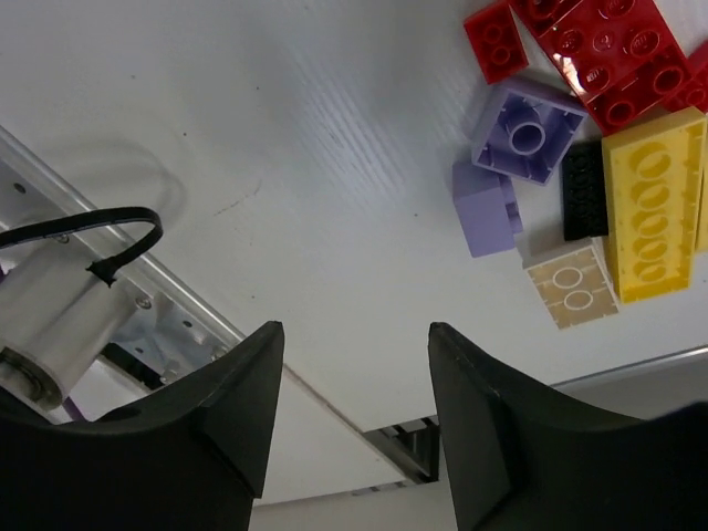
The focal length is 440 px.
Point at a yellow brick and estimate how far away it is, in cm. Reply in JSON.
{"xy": [655, 157], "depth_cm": 16.0}
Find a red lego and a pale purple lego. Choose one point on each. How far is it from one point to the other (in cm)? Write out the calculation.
Red lego: pixel (490, 28), depth ≈ 15.4 cm
Pale purple lego: pixel (529, 122), depth ≈ 16.0 cm
Difference in the image plane ≈ 3.5 cm
Depth difference = 16.0 - 15.4 = 0.6 cm
Total distance = √(difference in the image plane² + depth difference²) = √(3.5² + 0.6²) = 3.6 cm
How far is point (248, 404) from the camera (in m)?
0.104
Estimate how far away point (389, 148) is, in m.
0.199
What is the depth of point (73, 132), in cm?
21.9
